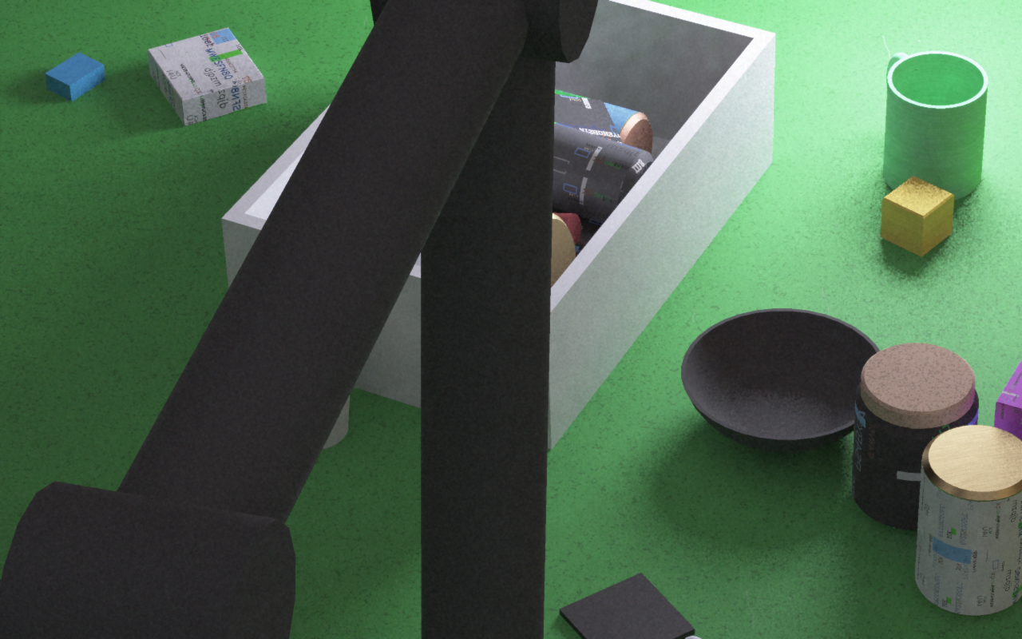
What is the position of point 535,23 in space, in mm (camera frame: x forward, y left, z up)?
(1678, -12, 145)

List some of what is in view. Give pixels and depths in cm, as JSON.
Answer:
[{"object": "block", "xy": [917, 216], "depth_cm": 255.1}, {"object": "bowl", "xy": [778, 378], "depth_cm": 245.9}]

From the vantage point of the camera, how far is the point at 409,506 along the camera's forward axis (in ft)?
7.775

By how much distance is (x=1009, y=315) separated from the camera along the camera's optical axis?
251.5cm

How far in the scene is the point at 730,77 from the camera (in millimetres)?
2554

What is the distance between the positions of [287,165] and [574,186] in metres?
0.210

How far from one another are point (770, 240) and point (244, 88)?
1.477 ft

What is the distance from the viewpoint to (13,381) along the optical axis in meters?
2.489

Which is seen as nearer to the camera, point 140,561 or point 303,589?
point 140,561

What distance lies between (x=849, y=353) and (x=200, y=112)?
59.7cm

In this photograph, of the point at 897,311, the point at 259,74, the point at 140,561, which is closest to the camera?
the point at 140,561

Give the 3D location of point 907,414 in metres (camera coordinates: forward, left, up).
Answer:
(2.270, -0.262, -0.063)

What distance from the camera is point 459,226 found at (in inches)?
69.21

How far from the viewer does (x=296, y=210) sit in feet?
5.050

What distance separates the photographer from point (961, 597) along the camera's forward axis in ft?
7.392

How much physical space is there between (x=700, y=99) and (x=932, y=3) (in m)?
0.289

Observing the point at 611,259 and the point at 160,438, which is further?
the point at 611,259

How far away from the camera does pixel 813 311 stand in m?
2.457
